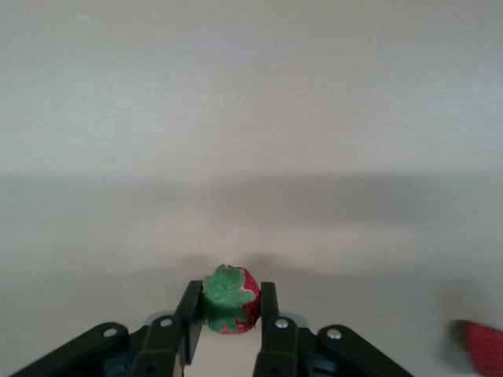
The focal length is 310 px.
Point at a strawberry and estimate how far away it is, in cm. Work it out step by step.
Pixel: (231, 290)
Edges: (230, 265), (230, 333)
Apparent span = 333 − 265 = 68 px
Actual span ≈ 3.0 cm
Distance from the camera = focal length × actual span ÷ apparent span = 310 × 3.0 ÷ 68 = 13.7 cm
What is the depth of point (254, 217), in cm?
18.2
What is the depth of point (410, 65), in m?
0.169
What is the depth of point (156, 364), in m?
0.089
